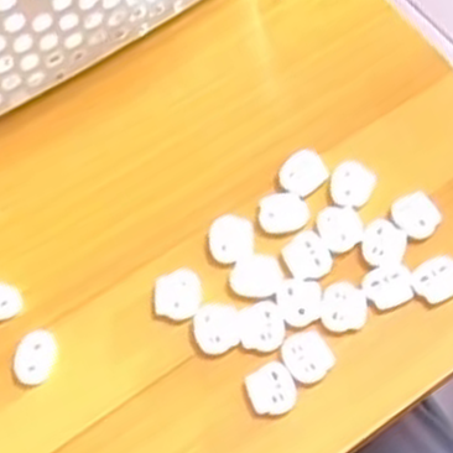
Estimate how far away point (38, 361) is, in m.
0.41
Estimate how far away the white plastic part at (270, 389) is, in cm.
40.8
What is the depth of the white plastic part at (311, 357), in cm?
41.3
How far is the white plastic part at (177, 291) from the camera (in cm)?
42.2
